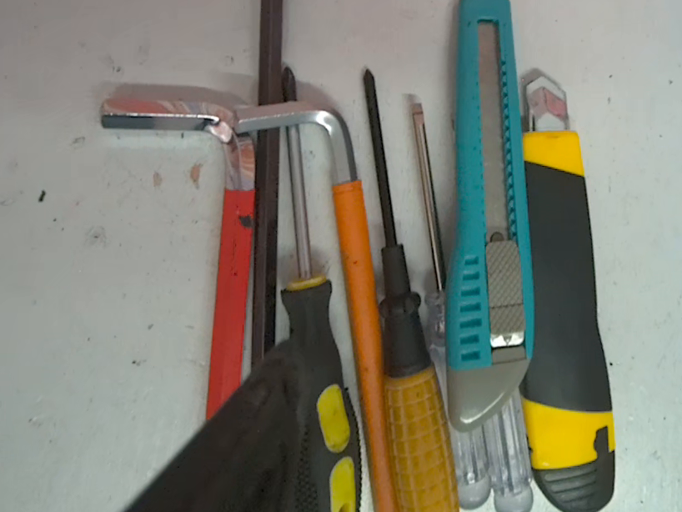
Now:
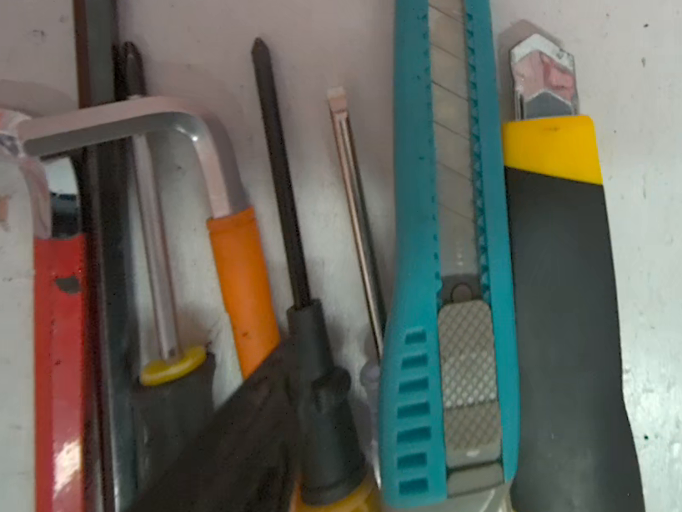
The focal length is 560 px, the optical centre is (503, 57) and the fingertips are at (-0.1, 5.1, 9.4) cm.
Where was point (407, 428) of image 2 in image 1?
[466, 319]
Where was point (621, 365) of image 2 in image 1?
[596, 308]
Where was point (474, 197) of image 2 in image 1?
[506, 178]
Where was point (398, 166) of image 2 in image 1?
[457, 156]
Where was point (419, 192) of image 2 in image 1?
[473, 171]
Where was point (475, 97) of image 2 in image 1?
[507, 114]
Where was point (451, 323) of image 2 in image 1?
[493, 253]
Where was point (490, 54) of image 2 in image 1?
[515, 87]
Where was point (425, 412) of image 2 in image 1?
[478, 309]
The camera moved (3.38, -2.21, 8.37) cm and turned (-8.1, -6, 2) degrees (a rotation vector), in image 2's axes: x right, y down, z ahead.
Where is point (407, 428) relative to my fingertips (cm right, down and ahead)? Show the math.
In image 1: (466, 319)
Lens distortion: small
Without the rotation = (466, 319) rotated by (8.1, 6, -2) degrees = (533, 228)
Disparity in y = 228 - 428 = -200 px
Pixels from centre = 228 - 57 = 171 px
Depth = (focal length * move down - pixels from centre * move ahead) / disparity = (560 * (-2.21) - 171 * 8.37) / (-200) = (-1237.6 - 1431.27) / (-200) = -2668.87 / (-200) = 13.3 cm
Right of the camera ≈ -2.3 cm
Down from the camera ≈ 8.3 cm
From the fingertips = (right, down, depth) - fingertips = (-2.3, 8.3, 13.3) - (-0.1, 5.1, 9.4) = (-2.2, 3.2, 3.9) cm
Between the fingers? no
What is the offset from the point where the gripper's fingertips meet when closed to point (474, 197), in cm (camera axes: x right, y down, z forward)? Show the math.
In image 1: (506, 178)
Lens distortion: small
Without the rotation = (506, 178) rotated by (8.1, 6, -2) degrees = (567, 96)
Disparity in y = 96 - 197 = -101 px
Pixels from centre = 96 - 57 = 39 px
Depth = (focal length * move down - pixels from centre * move ahead) / disparity = (560 * (-2.21) - 39 * 8.37) / (-101) = (-1237.6 - 326.43) / (-101) = -1564.03 / (-101) = 15.5 cm
Right of the camera ≈ -0.8 cm
Down from the camera ≈ 3.6 cm
From the fingertips = (right, down, depth) - fingertips = (-0.8, 3.6, 15.5) - (-0.1, 5.1, 9.4) = (-0.7, -1.5, 6.1) cm
Between the fingers? no
